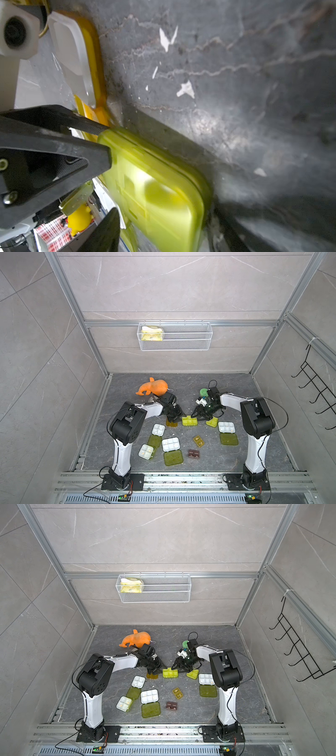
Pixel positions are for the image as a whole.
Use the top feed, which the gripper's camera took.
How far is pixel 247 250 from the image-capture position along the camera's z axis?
6.4 centimetres

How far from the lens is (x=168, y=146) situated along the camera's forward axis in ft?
0.353

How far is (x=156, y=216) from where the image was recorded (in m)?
0.102

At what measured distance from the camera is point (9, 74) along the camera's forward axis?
0.116 metres

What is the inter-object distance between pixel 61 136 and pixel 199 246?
0.113 m

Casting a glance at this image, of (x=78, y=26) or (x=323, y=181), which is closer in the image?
(x=323, y=181)

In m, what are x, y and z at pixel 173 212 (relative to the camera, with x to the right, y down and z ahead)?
(0.003, 0.046, 0.089)

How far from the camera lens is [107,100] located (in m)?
0.149

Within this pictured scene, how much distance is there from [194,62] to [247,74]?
0.023 m

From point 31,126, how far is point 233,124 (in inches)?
4.86

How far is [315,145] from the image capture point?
5.1 cm

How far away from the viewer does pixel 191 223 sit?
0.081 metres

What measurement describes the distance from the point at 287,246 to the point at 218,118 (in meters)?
0.062

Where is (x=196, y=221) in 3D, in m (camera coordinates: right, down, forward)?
(0.015, 0.046, 0.081)

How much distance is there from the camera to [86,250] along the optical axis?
0.060 metres

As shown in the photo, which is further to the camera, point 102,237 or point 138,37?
point 138,37
